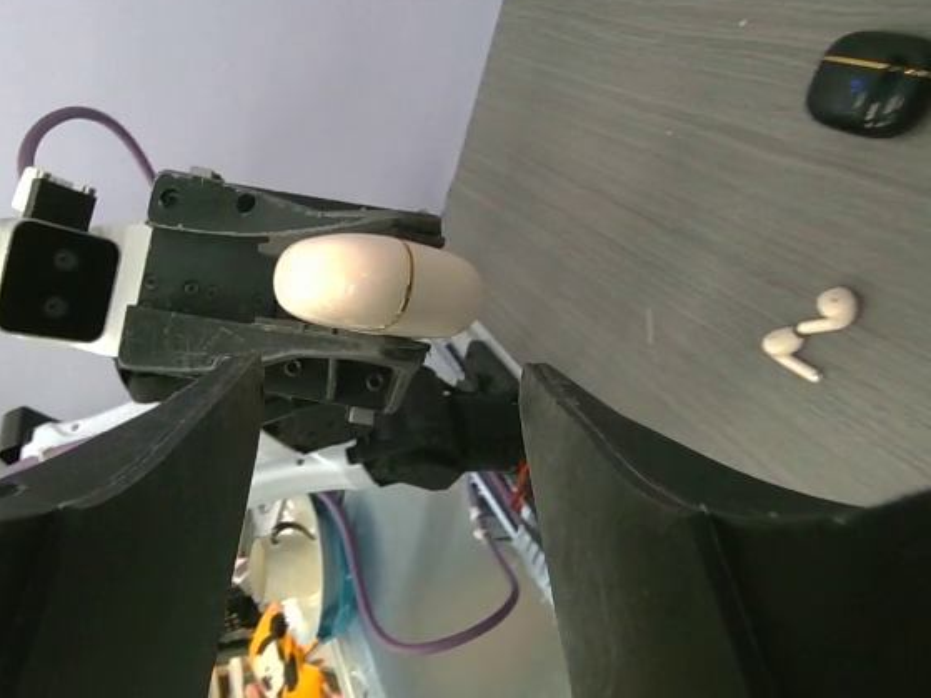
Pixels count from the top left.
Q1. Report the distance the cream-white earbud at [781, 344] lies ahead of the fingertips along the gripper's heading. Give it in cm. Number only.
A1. 11.1

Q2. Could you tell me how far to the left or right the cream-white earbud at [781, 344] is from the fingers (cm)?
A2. right 19.5

